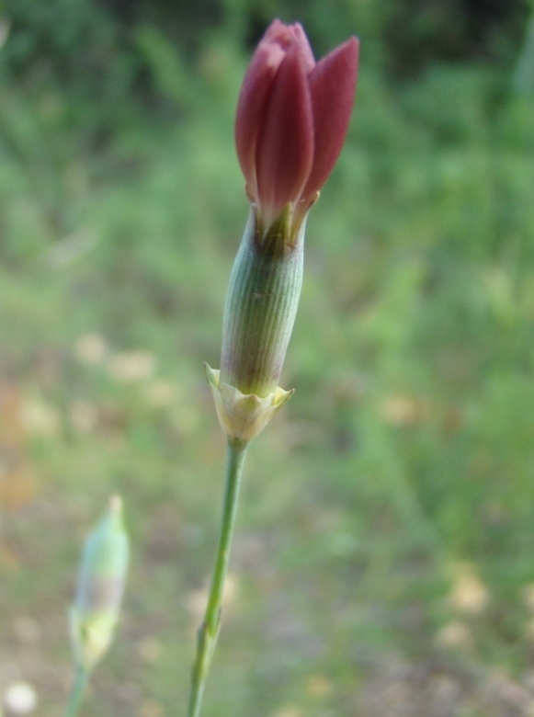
Planning a pinch grasp on the ribbed calyx tube seen at (261, 305): how wide is it? Reply in plain English.
=> Close to 0.5cm.
Determine the physical width of the blurred bud seen at (99, 587). Reply in plain English.
=> About 0.4cm across.
Find the true width of the unopened petal seen at (285, 138). Reply in plain English.
=> About 0.3cm, judging by the image.
Which is at a greater distance from the camera, the blurred bud seen at (99, 587) or the ribbed calyx tube seen at (261, 305)? Reply in plain English.
=> I think the blurred bud.
Hey, how wide's the flower bud seen at (292, 119)? Reply in plain English.
=> The flower bud seen at (292, 119): about 0.7cm.
If I'm looking through this camera, how far away is the unopened petal seen at (285, 138)? Reply in plain English.
=> Depth: 7.2cm.
